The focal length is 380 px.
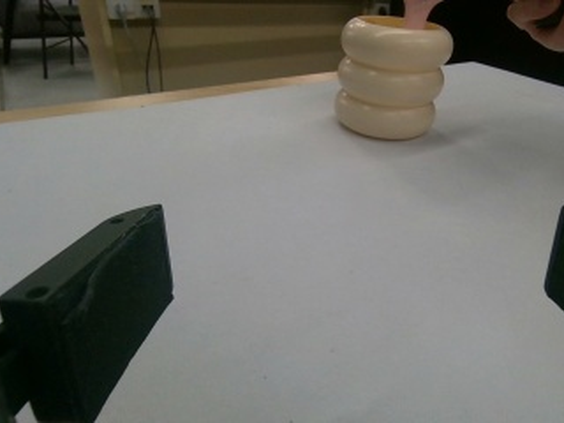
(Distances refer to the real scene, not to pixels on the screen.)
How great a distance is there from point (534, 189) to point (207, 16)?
1.489 meters

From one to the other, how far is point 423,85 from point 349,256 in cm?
19.2

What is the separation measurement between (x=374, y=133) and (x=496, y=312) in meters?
0.213

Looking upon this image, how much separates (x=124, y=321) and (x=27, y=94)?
294.4cm

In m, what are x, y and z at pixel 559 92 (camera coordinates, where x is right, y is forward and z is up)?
(0.409, 0.524, 0.176)

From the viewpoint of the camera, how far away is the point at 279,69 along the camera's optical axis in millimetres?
1726

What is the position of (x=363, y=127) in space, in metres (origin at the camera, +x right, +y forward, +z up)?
(0.079, 0.358, 0.080)

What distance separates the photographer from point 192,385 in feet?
0.509

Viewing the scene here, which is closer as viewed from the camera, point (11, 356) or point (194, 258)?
point (11, 356)

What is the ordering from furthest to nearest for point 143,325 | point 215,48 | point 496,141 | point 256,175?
point 215,48 → point 496,141 → point 256,175 → point 143,325

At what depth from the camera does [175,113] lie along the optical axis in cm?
40.1

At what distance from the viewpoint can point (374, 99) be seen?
0.341 metres

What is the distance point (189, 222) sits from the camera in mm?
244

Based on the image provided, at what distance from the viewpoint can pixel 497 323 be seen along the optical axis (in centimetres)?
18.0

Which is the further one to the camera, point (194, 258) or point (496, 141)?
point (496, 141)

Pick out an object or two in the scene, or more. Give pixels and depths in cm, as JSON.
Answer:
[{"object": "cup", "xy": [393, 80], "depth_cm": 32.6}]

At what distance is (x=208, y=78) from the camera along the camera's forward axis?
5.225 feet

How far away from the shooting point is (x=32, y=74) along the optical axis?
2810 mm
